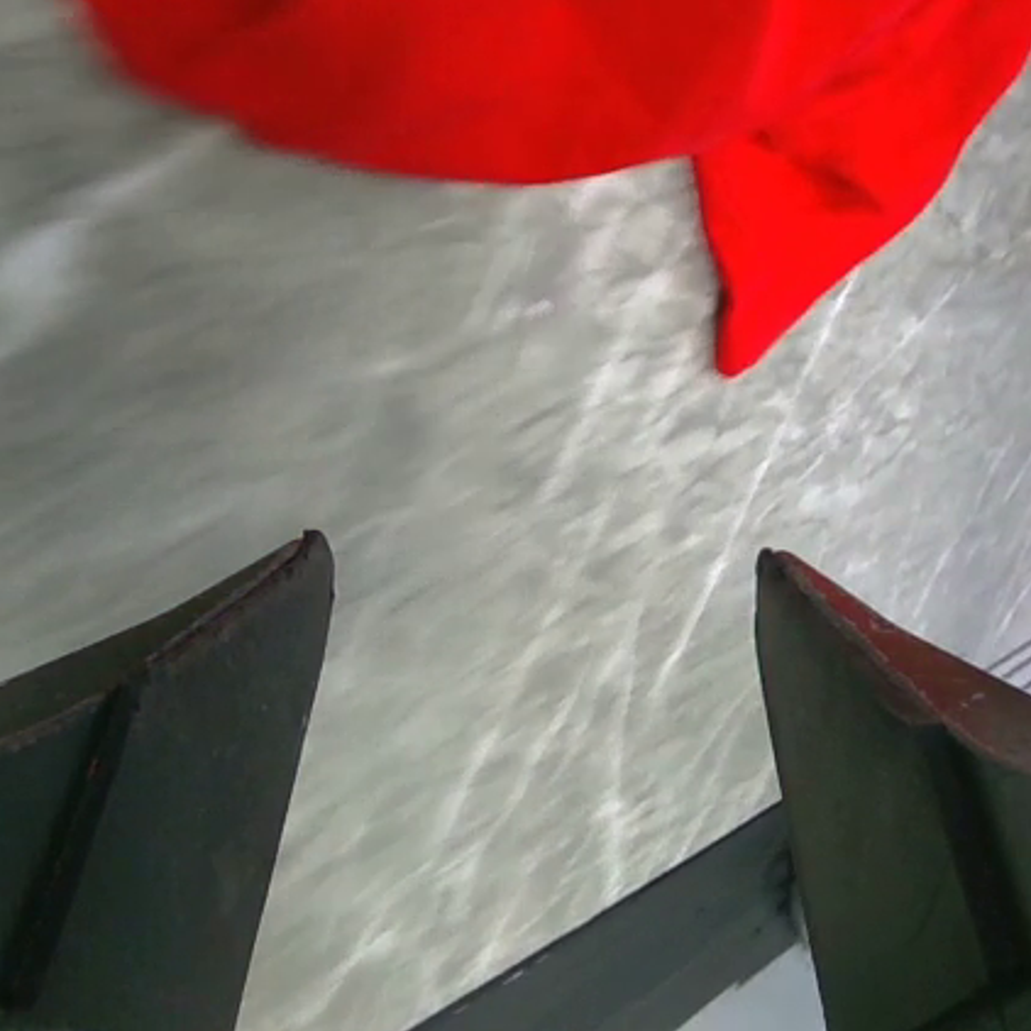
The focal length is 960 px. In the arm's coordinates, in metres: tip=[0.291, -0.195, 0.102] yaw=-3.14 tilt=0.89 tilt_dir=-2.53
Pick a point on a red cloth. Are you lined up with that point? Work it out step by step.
Red cloth: pixel (802, 25)
Where the gripper would land if lowered vertically: (258, 410)
Gap right in the picture ≈ 0.117 m
Gap up in the picture ≈ 0.078 m
Picture right, in the arm's axes = (cos(yaw), sin(yaw)) = (cos(-3.14), sin(-3.14)) = (-1.000, -0.002)
Picture up, in the arm's axes = (-sin(yaw), cos(yaw)) = (0.002, -1.000)
Move = gap right × picture right + gap up × picture up = 0.117 × (-1.000, -0.002) + 0.078 × (0.002, -1.000) = (-0.117, -0.078) m
Goal = tip + move = (0.291, -0.195) + (-0.117, -0.078) = (0.174, -0.273) m
Length of the move = √((-0.117)² + (-0.078)²) = 0.141 m
Lined up (within 0.02 m)? 0.141 ≥ 0.02, so no
